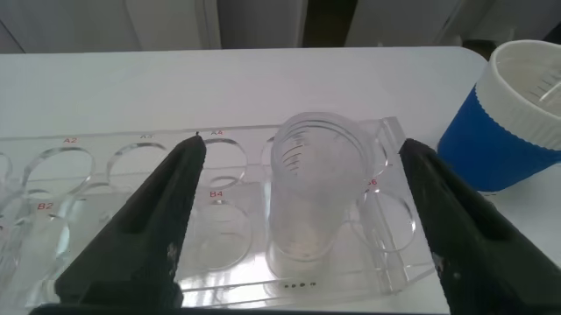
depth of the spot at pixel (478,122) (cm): 18
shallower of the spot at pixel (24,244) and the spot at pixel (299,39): spot at pixel (24,244)
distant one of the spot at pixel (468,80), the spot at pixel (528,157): spot at pixel (468,80)
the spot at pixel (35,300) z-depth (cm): 15
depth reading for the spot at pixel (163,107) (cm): 24
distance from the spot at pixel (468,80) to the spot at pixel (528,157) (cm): 16
